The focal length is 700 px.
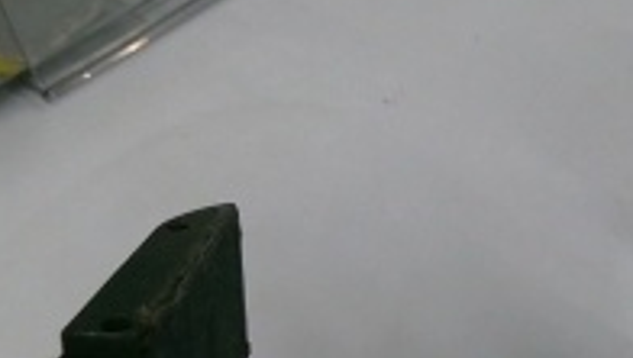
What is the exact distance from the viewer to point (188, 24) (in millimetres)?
236

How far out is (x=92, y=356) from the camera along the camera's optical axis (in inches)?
2.72

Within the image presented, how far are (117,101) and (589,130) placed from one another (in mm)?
138

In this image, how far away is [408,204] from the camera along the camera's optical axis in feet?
0.607

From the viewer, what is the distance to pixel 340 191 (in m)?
0.189

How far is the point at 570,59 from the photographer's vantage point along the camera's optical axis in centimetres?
22.3

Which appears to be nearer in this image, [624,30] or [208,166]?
[208,166]

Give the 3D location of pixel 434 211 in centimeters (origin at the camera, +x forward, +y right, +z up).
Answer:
(18.4, 3.1, -0.9)

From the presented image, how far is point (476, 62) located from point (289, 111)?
0.062m

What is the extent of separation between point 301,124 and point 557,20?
0.324ft

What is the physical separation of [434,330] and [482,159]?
0.057 metres

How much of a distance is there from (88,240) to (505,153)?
11.3 cm

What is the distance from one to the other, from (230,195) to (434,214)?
5.4 cm

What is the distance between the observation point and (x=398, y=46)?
22.7 centimetres

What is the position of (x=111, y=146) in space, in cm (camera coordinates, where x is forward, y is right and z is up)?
(20.1, -5.6, 0.8)

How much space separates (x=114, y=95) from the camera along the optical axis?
215 millimetres

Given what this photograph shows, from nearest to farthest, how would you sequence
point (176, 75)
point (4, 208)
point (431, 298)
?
1. point (431, 298)
2. point (4, 208)
3. point (176, 75)

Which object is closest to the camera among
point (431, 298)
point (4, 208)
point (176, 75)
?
point (431, 298)

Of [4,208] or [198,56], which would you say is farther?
[198,56]

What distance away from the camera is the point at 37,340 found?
163 millimetres

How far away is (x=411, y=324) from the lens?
16.2 cm

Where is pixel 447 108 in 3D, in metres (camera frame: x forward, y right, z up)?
(0.209, 0.039, 0.021)

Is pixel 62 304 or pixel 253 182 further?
pixel 253 182
